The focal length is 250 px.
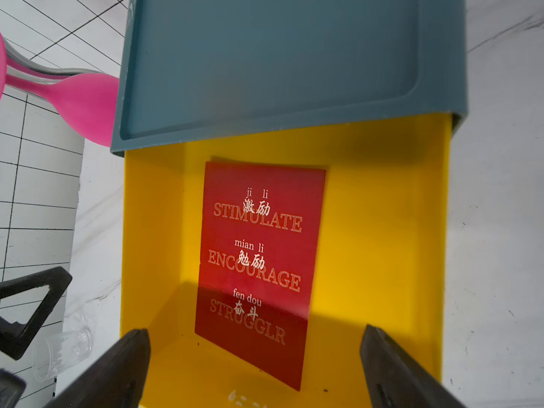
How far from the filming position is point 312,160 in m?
0.169

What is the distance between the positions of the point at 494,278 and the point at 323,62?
0.870 ft

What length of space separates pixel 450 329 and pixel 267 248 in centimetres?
21.3

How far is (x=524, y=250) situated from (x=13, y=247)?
0.864 meters

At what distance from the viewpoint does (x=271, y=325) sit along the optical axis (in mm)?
181

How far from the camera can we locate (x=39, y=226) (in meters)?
0.562

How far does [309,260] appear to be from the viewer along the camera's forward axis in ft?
0.554

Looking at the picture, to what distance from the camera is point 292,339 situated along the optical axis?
6.84 inches

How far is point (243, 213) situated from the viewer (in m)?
0.191

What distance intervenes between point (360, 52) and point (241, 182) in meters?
0.114

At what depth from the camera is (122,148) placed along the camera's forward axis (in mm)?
150

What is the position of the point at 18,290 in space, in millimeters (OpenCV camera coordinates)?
(-199, 64, 180)

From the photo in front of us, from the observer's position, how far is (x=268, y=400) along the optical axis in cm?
16.4

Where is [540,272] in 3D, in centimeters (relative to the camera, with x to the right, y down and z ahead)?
(23.9, 5.7, 23.9)

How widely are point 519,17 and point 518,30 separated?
0.041 ft

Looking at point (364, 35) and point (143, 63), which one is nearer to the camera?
point (364, 35)

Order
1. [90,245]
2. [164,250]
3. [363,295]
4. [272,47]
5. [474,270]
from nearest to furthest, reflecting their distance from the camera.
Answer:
[272,47] < [363,295] < [164,250] < [474,270] < [90,245]

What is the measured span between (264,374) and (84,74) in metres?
0.319

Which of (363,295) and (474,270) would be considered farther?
(474,270)

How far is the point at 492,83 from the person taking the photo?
0.884ft

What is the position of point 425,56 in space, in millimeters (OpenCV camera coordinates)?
(53, -48, 89)

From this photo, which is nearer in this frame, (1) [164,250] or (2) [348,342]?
(2) [348,342]

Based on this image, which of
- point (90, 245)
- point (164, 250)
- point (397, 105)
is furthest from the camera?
point (90, 245)
